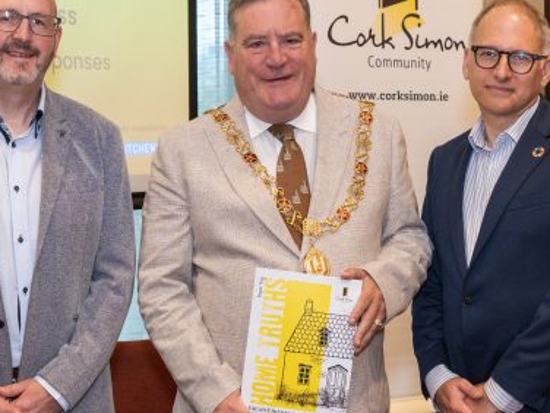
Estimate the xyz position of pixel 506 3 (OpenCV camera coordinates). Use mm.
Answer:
(542, -473, 2386)

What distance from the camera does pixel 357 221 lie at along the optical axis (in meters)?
2.19

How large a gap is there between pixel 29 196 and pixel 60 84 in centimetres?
136

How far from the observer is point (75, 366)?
7.43 feet

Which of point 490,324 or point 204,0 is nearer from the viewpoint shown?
point 490,324

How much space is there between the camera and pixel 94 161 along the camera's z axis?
2.37 m

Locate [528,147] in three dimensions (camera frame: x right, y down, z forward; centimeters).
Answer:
(58, -14, 235)

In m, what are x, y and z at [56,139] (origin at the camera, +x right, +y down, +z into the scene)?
(-0.49, -0.15, 2.33)

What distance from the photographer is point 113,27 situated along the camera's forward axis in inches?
145

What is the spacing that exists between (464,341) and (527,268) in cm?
23

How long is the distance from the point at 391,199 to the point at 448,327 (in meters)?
0.36

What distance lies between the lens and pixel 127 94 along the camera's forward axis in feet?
12.3

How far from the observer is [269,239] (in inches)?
84.8

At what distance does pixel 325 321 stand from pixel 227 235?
274mm

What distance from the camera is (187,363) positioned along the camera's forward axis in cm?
211

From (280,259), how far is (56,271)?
0.51 m

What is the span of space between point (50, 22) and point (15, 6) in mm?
85

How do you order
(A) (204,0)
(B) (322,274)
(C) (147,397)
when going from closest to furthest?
1. (B) (322,274)
2. (C) (147,397)
3. (A) (204,0)

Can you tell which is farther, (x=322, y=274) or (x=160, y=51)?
(x=160, y=51)

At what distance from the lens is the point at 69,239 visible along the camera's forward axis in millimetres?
2298

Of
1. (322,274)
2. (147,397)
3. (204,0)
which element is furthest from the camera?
(204,0)

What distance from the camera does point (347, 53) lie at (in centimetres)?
428
